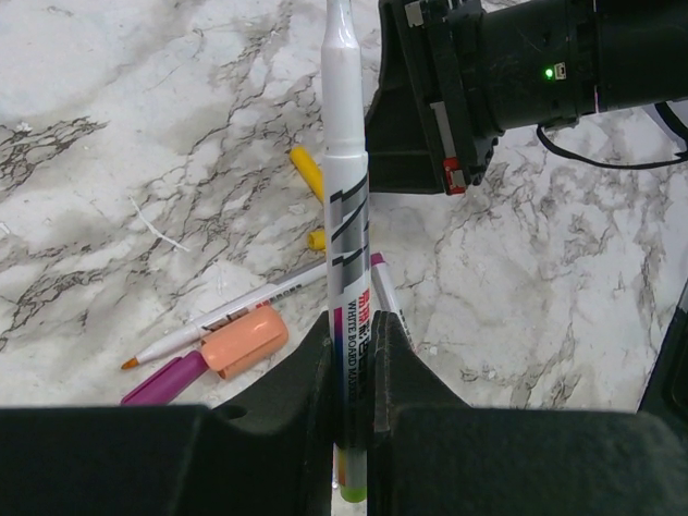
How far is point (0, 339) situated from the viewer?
0.696ft

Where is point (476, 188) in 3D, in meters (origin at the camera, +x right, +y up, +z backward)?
(0.107, 0.056, -0.374)

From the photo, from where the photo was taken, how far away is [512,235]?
367 millimetres

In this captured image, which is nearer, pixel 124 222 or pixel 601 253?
pixel 124 222

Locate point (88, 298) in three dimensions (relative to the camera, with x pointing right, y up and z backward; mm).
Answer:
(-120, -19, -232)

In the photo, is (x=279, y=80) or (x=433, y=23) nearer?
(x=433, y=23)

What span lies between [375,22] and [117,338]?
33.6cm

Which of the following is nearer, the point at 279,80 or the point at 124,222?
the point at 124,222

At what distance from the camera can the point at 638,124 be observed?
541 mm

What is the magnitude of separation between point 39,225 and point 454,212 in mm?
258

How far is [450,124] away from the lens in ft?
0.731

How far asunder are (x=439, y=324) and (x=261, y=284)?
0.117 meters

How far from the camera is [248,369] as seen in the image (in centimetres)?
24.5

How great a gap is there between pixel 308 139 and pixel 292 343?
0.472 feet

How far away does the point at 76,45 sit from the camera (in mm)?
290

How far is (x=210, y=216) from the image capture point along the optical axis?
0.275 metres

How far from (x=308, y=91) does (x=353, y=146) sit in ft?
0.885

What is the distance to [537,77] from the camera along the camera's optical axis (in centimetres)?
20.4

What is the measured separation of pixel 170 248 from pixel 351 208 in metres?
0.183

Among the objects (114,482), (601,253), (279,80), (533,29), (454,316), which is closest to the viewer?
(114,482)

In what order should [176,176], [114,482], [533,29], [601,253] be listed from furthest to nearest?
1. [601,253]
2. [176,176]
3. [533,29]
4. [114,482]

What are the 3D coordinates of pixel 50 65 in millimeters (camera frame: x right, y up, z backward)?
(-164, 108, -278)

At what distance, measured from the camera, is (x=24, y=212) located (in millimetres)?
238
